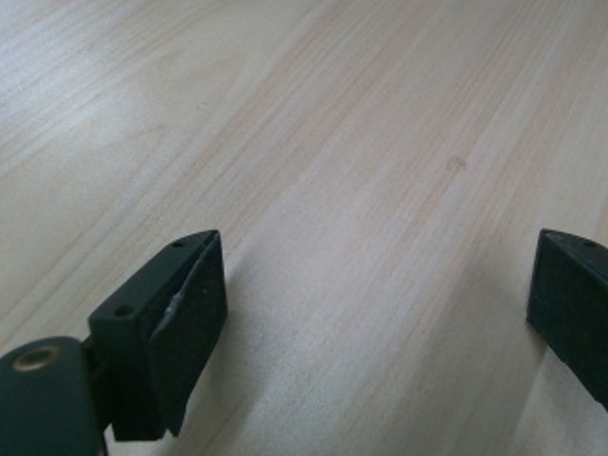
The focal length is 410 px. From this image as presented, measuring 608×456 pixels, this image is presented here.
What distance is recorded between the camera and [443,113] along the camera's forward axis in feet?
0.441

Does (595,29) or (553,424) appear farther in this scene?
(595,29)

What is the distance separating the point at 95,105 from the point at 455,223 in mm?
124

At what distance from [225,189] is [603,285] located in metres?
0.097

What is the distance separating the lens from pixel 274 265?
11.1 cm

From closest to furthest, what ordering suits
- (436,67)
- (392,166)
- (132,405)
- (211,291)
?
(132,405)
(211,291)
(392,166)
(436,67)

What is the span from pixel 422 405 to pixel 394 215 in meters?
0.050

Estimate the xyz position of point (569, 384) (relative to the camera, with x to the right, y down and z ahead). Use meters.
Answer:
(0.062, 0.037, 0.091)

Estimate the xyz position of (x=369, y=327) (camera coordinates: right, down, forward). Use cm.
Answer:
(1.6, 2.5, 10.1)

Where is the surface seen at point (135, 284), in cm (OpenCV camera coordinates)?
(-2.7, 0.9, 6.9)

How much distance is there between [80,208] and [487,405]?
0.121 metres

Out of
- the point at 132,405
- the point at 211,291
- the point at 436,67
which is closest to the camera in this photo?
the point at 132,405

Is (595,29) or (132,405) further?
(595,29)

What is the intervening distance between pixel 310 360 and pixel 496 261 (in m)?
0.056

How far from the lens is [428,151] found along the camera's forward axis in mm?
127

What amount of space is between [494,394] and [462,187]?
0.058 meters

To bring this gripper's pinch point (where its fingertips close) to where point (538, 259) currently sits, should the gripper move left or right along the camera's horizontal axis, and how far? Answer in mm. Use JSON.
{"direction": "right", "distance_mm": 31}

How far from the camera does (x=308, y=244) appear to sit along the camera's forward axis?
0.374 ft

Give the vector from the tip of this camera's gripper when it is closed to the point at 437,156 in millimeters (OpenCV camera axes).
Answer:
(22, -29, 14)

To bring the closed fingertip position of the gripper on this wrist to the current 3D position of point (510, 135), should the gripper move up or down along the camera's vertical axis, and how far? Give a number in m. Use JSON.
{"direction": "up", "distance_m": 0.036}

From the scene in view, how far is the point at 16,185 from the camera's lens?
130 millimetres

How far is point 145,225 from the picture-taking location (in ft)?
0.395

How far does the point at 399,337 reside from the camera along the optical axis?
0.327ft

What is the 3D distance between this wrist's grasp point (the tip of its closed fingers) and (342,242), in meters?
0.009

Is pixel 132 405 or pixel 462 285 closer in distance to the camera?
pixel 132 405

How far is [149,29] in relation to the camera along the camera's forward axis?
0.537 ft

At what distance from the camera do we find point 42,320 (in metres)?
0.109
